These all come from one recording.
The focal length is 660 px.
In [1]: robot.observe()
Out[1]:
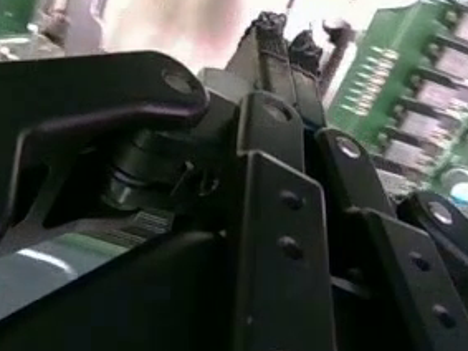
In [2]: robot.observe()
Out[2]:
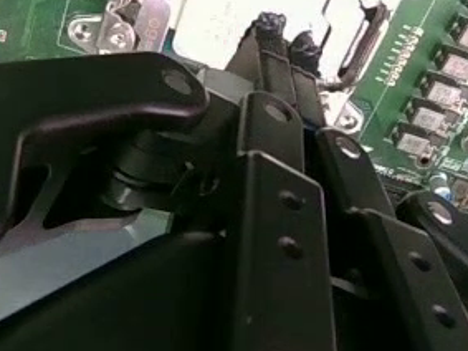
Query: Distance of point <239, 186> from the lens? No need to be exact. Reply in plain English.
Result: The camera sees point <239, 186> at a depth of 0.09 m.
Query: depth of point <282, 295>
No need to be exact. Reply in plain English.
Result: In camera coordinates, point <282, 295> has a depth of 0.07 m.
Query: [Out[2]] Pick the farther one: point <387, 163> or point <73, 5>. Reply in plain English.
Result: Comparing how far point <387, 163> and point <73, 5> are from the camera, the farther is point <387, 163>.
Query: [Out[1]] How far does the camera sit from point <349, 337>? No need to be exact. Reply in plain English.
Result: Point <349, 337> appears at a camera distance of 0.09 m.
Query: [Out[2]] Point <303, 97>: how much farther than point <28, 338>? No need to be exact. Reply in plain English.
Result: The difference in camera distance, point <303, 97> minus point <28, 338>, is 0.08 m.
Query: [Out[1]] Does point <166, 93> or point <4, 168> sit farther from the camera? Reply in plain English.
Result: Between point <4, 168> and point <166, 93>, the one that lies farther from the camera is point <166, 93>.
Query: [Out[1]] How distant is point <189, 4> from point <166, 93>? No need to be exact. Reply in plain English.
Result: The distance of point <166, 93> from point <189, 4> is about 0.07 m.
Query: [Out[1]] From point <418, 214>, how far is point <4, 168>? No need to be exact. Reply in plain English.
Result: Between point <418, 214> and point <4, 168>, the distance is 0.07 m.
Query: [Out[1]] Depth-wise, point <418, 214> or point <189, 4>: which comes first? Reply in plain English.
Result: Between point <418, 214> and point <189, 4>, the one closer to the camera is point <418, 214>.
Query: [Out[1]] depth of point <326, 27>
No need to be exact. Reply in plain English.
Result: The z-distance from the camera to point <326, 27> is 0.17 m.
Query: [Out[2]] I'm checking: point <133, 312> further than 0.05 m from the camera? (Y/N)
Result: Y.
